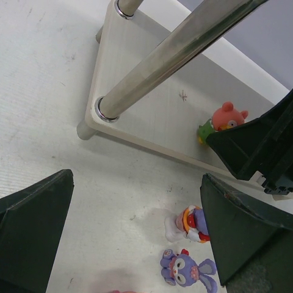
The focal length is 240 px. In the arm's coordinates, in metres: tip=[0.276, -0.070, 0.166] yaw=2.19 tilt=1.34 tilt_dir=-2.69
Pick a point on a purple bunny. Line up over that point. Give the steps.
Purple bunny: pixel (185, 269)
Going straight down, the gripper lands at: (59, 207)
Offset right in the picture ~ 0.144 m
Offset up in the picture ~ -0.062 m
Picture right, in the arm's axes = (cos(yaw), sin(yaw)) = (cos(2.19), sin(2.19)) = (-0.580, 0.814)
Picture up, in the arm's axes = (-sin(yaw), cos(yaw)) = (-0.814, -0.580)
Move = offset right * picture right + offset up * picture up = 0.144 * (-0.580, 0.814) + (-0.062) * (-0.814, -0.580) = (-0.033, 0.153) m
New position = tip + move = (0.276, -0.070) + (-0.033, 0.153) = (0.243, 0.083) m
Distance to move = sqrt((-0.033)**2 + 0.153**2) = 0.157 m
Lined up before moving (within 0.02 m)? 0.157 >= 0.02, so no
